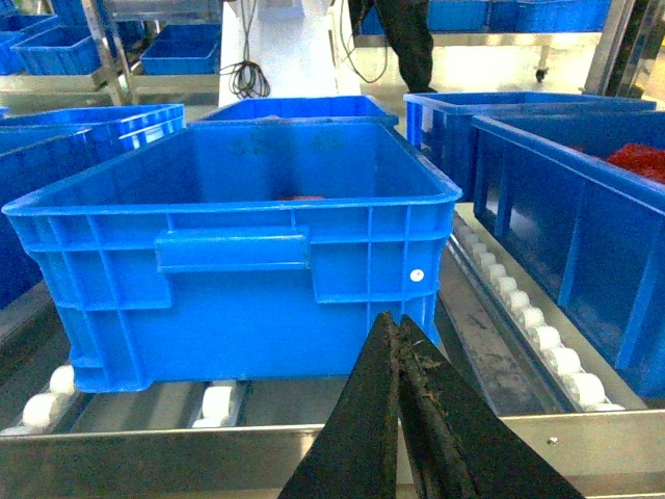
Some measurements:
Q: In this picture, how far from the camera is point column 319, row 300 (cm)?
A: Around 29.5 centimeters.
Q: How far away does point column 578, row 184 sit from the point where this was shot (cm)?
A: Around 39.7 centimeters.
Q: From where this photo was taken, how far away is point column 329, row 296 (cm)?
A: Around 29.8 centimeters.
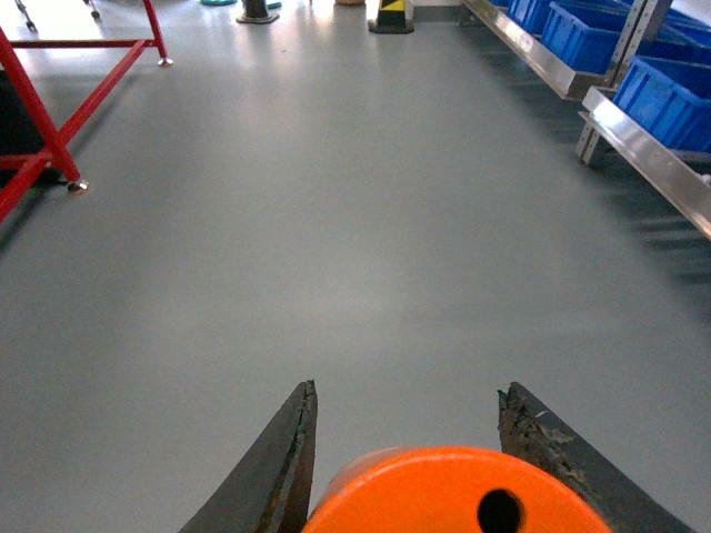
Q: In this picture, how far from the camera is point column 477, row 469 (cm)?
A: Around 6.5 centimeters.
Q: How far away does point column 374, row 486 sit from the point where this was shot (cm)?
A: Around 6.5 centimeters.
Q: From where this photo was taken, how far away is point column 24, row 176 (cm)?
A: Around 156.1 centimeters.
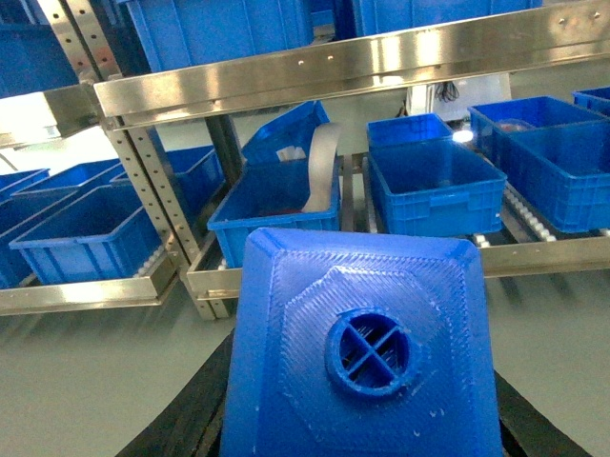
Q: In this picture, how far from the camera is point column 264, row 208 (cm)?
A: Around 150.7 centimeters.
Q: How far away does point column 309, row 242 sit from the point where this was shot (cm)?
A: Around 7.0 centimeters.
Q: From where this photo was taken, how far away is point column 279, row 392 (cm)?
A: Around 6.3 centimeters.
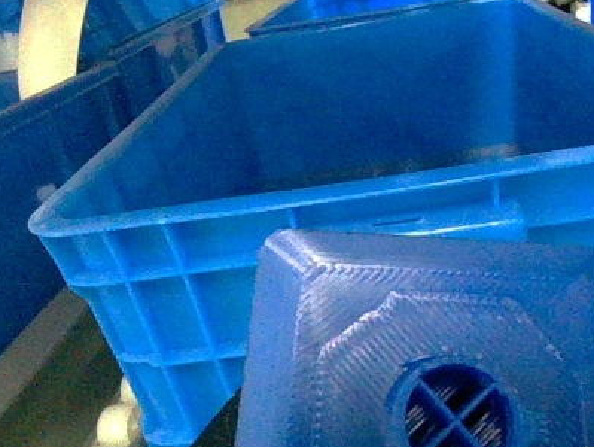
Q: In this picture, how far from the camera is point column 67, row 210 (cm)?
A: Around 28.8 centimeters.
Q: How far away does point column 264, row 173 sit from the point where this was shot (cm)?
A: Around 67.3 centimeters.
Q: From where this photo was taken, how far away is point column 371, row 172 (cm)?
A: Around 66.9 centimeters.
